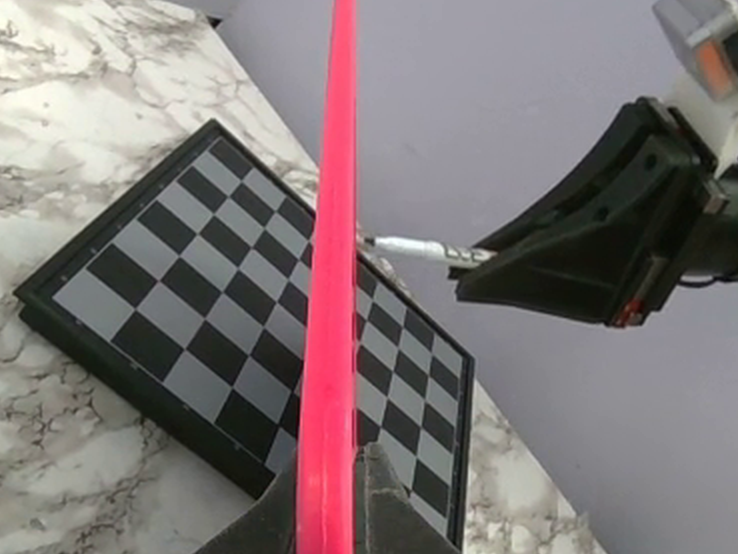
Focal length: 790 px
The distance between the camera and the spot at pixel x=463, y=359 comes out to 717 mm.
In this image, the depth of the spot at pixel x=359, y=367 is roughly 576 mm.
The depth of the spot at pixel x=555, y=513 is 698 mm.
